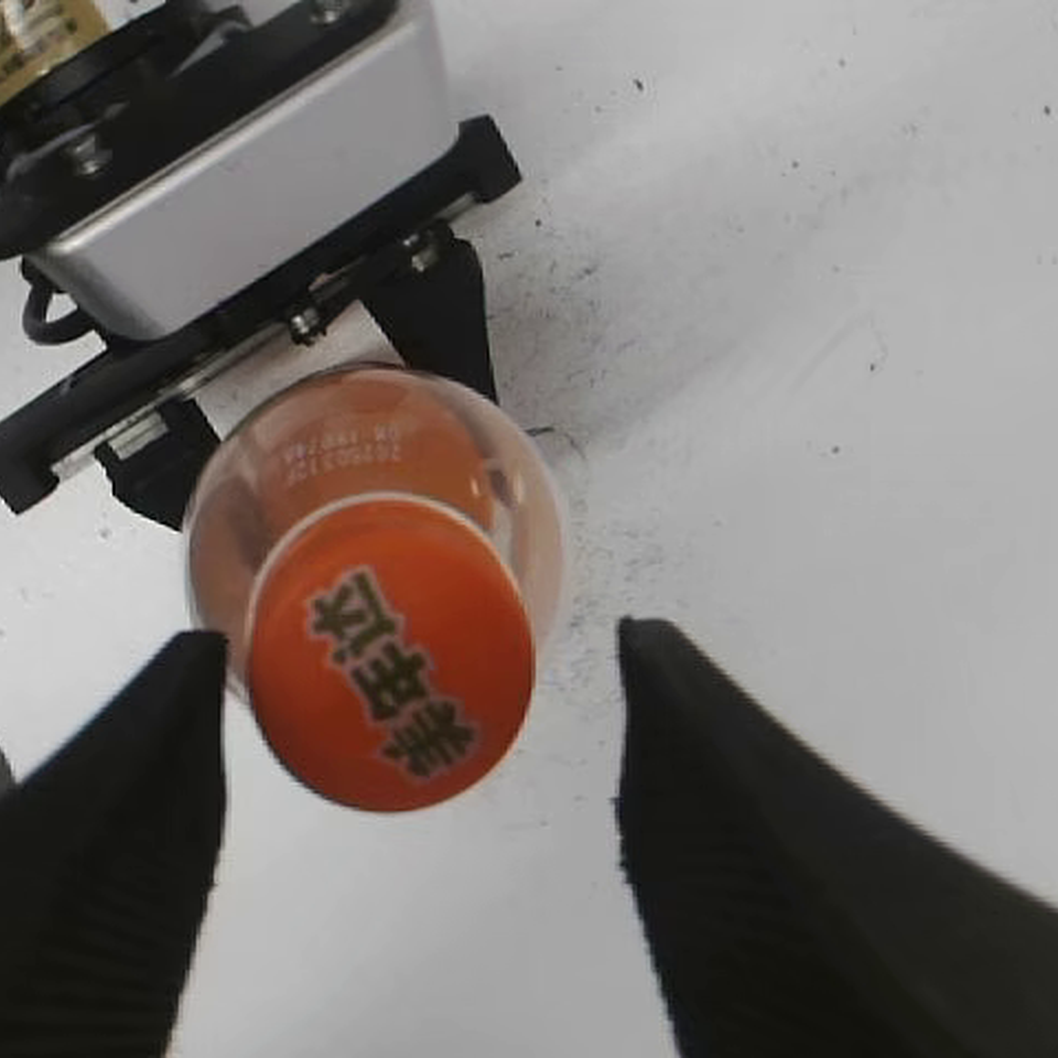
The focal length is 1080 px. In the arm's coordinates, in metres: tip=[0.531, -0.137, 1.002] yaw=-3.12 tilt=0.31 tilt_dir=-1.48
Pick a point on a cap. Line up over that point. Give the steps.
Cap: at (389, 668)
Going straight down, the gripper lands at: (425, 715)
Gap right in the image: about -0.004 m
Gap up in the image: about 0.010 m
Image right, in the arm's axes = (cos(yaw), sin(yaw)) = (cos(-3.12), sin(-3.12)) = (-1.000, -0.022)
Image up, in the arm's axes = (-sin(yaw), cos(yaw)) = (0.022, -1.000)
Move = gap right * image right + gap up * image up = -0.004 * (-1.000, -0.022) + 0.010 * (0.022, -1.000) = (0.004, -0.010) m
New position = tip + move = (0.531, -0.137) + (0.004, -0.010) = (0.535, -0.147) m
Distance to move = sqrt(0.004^2 + (-0.010)^2) = 0.011 m
Already lined up (within 0.02 m)? 0.011 < 0.02, so yes
